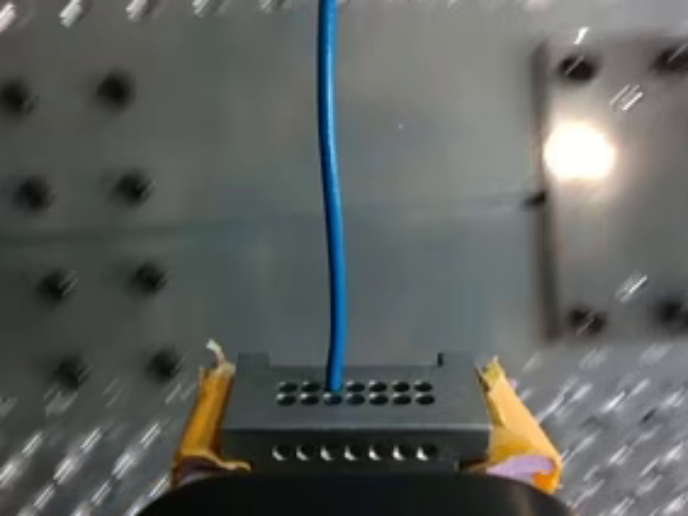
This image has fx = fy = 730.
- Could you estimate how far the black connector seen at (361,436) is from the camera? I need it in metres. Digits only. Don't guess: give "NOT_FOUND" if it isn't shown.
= 0.110
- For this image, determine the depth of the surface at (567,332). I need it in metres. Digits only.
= 0.242
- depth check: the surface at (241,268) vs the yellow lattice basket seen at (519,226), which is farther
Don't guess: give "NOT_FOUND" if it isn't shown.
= NOT_FOUND
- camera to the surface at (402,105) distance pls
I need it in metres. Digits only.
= 0.230
